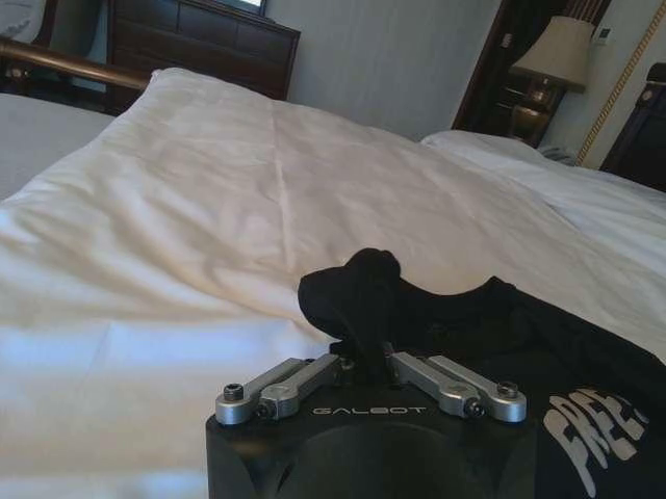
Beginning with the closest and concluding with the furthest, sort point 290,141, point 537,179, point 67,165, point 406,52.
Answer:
point 67,165
point 290,141
point 537,179
point 406,52

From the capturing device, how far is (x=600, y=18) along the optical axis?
229.8 centimetres

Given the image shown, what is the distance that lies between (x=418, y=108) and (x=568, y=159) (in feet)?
5.54

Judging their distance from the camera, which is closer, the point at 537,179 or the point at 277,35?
the point at 537,179

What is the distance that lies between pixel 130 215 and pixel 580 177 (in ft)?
4.19

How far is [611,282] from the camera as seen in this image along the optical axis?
2.327ft

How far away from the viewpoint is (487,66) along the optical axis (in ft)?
10.88

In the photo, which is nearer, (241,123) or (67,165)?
(67,165)

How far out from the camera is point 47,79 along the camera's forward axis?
2740 millimetres

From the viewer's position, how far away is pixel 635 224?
90.0cm

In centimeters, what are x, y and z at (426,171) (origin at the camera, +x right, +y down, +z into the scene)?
(23.2, -21.0, 103.1)

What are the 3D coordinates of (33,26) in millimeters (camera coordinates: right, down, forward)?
(-1620, -1231, 2204)

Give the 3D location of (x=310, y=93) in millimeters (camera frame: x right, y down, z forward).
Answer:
(-189, -1307, 3310)

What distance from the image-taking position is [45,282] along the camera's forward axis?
296 millimetres

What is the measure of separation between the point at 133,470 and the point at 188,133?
68.7 centimetres

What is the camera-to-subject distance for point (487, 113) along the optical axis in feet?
11.24

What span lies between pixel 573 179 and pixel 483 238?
0.66 meters

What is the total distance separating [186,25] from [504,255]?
2.63 meters

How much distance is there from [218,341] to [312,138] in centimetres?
79.0

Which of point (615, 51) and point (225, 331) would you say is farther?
point (615, 51)

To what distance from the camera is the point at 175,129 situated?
2.575 feet

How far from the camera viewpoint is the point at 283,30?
2640mm

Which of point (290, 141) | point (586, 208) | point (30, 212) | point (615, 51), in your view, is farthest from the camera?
point (615, 51)
